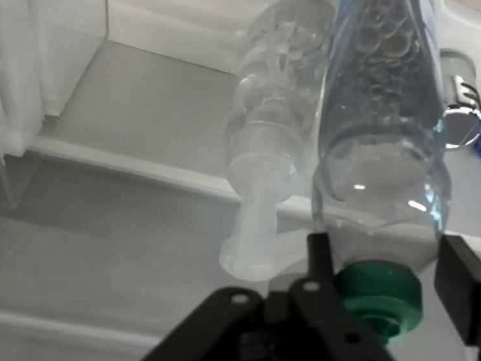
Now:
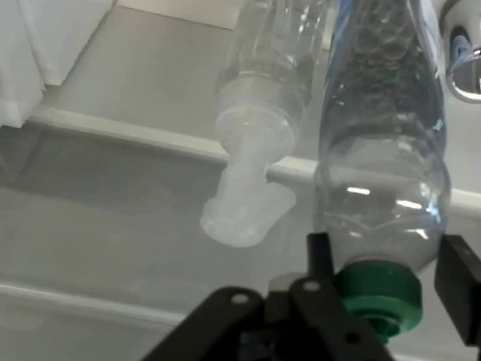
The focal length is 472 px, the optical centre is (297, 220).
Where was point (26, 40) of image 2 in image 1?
[36, 73]
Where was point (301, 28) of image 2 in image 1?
[302, 80]
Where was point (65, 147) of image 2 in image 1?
[62, 176]
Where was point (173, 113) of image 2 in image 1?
[169, 147]
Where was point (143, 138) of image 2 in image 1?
[139, 170]
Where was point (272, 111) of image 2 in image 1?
[282, 154]
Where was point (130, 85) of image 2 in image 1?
[125, 119]
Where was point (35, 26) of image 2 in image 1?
[46, 60]
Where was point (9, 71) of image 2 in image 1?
[19, 102]
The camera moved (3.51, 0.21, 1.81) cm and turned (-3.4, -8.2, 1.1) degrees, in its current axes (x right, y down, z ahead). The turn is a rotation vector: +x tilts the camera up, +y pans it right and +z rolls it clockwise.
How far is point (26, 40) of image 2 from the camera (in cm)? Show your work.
Match in image 1: (36, 73)
Lens distortion: small
With the camera's turn undone = (36, 73) rotated by (3.4, 8.2, -1.1) degrees = (111, 57)
Disparity in x = 111 - 26 = 85 px
Pixels from centre = 111 - 297 = -186 px
Depth = (focal length × move right - pixels from centre × move ahead) / disparity = (472 × 3.51 - (-186) × 1.81) / 85 = (1656.72 - (-336.66)) / 85 = 1993.38 / 85 = 23.5 cm
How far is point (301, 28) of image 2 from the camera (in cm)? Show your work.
Match in image 1: (302, 80)
Lens distortion: small
With the camera's turn undone = (302, 80) rotated by (3.4, 8.2, -1.1) degrees = (368, 46)
Disparity in x = 368 - 301 = 67 px
Pixels from centre = 368 - 297 = 71 px
Depth = (focal length × move right - pixels from centre × move ahead) / disparity = (472 × 3.51 - 71 × 1.81) / 67 = (1656.72 - 128.51) / 67 = 1528.21 / 67 = 22.8 cm
